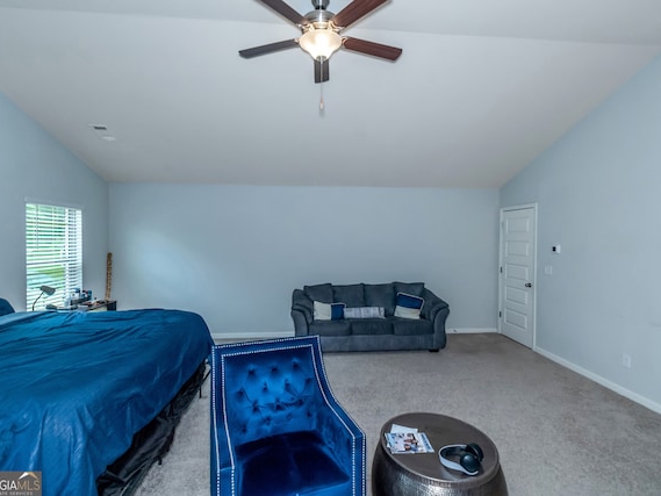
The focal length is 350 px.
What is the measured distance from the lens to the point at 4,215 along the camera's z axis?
3.68m

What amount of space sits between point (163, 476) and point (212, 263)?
11.7ft

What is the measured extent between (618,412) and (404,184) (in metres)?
3.82

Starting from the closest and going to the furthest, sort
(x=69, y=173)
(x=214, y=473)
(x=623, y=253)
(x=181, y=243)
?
(x=214, y=473)
(x=623, y=253)
(x=69, y=173)
(x=181, y=243)

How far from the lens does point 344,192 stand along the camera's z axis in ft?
18.8

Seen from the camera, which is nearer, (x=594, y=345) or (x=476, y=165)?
(x=594, y=345)

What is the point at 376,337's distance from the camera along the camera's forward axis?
15.7 ft

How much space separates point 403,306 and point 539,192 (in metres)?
2.48

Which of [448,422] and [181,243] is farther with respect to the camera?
[181,243]

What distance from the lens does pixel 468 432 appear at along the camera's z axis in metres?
1.99

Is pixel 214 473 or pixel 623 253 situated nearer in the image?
pixel 214 473

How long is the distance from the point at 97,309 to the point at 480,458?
15.8ft

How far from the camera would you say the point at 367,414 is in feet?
10.3

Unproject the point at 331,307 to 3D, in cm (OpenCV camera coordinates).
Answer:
(2, 86, 510)

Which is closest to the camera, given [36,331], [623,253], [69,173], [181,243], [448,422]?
[448,422]

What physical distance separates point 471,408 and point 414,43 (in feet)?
11.0

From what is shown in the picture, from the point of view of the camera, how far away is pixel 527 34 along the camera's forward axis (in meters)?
2.95

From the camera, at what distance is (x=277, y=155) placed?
15.7 ft

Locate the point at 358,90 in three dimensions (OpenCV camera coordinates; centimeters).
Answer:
(29, -163, 363)

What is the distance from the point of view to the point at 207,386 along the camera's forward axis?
388cm

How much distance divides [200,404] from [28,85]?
11.7 feet

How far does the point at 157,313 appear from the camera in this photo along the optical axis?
3472mm

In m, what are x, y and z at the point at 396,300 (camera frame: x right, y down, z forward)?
(1.02, 0.80, 5.37)
